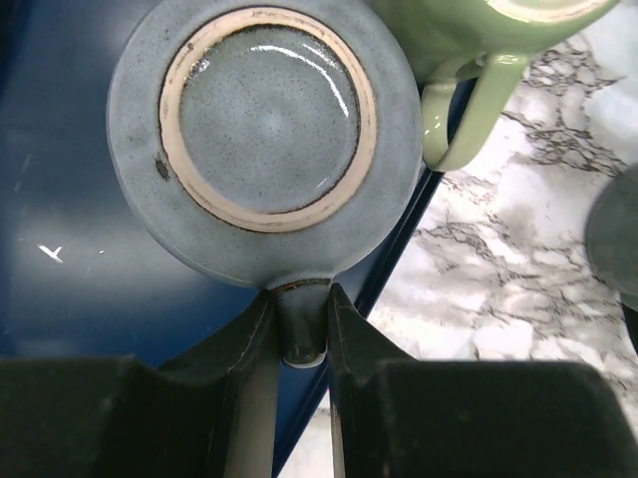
Prompt: Based on this photo, what's the distance between the grey mug located at (269, 129) and the point at (288, 332)? In centimeters, please. Answer in JSON.
Response: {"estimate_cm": 5}

Prompt: Looking at this photo, would you say the green mug located at (469, 39) is nearer to the camera than the grey mug located at (269, 129)? Answer in JSON.
Response: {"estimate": false}

Prompt: Of the two, the point at (69, 113) and the point at (308, 174), which one is farther back? Answer in JSON.
Response: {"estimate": "point at (69, 113)"}

Prompt: the depth at the point at (466, 293)? In centimeters, please. Answer in JSON.
Response: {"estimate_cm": 24}

Prompt: Not the pixel distance, the real one: how far is the point at (236, 43) from the green mug located at (469, 39)? In centimeters, please. Answer in JSON.
Response: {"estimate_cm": 8}

Prompt: The point at (288, 332) vs the point at (457, 357): is the first one nearer the camera? Answer in JSON.
Response: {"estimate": true}

